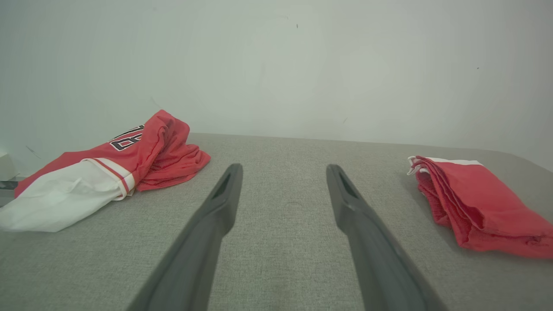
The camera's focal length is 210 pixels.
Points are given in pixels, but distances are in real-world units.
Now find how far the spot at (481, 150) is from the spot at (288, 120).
About 21.3 in
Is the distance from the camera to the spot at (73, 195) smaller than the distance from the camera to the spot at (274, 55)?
Yep
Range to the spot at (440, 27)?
About 21.7 in
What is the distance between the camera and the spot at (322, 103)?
About 25.0 in
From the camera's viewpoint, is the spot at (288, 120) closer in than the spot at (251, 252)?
Nope
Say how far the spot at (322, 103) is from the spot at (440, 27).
About 15.1 in
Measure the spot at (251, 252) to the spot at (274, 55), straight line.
About 20.8 in
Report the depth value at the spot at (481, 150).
About 21.2 in
